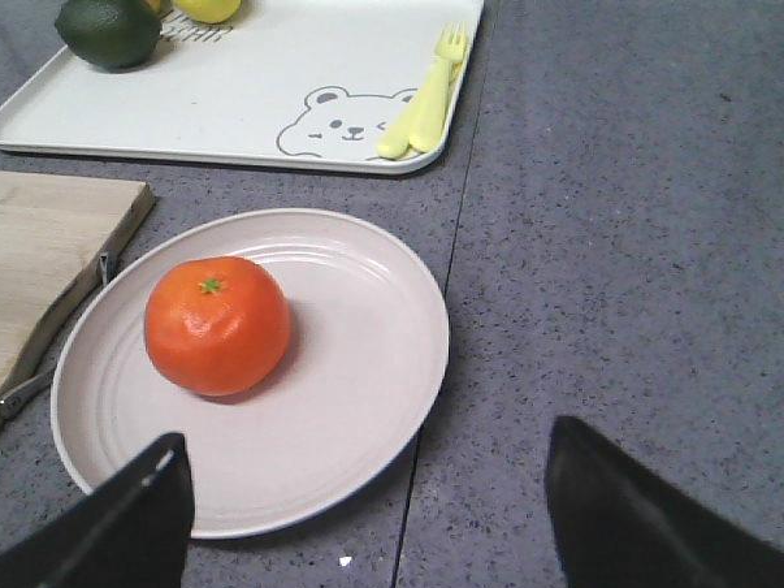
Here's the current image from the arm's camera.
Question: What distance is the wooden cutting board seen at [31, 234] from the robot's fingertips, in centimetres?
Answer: 37.7

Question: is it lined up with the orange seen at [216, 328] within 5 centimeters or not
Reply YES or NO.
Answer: NO

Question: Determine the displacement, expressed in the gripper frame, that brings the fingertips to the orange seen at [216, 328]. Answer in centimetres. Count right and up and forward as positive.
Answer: [-7.2, -4.6, 17.3]

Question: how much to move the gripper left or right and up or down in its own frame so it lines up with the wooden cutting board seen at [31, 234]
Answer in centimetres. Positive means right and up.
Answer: [-21.9, -3.7]

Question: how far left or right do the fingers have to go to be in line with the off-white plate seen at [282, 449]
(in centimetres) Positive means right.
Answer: -4.3

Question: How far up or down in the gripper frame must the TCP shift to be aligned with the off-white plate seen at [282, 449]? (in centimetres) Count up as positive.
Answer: -10.3

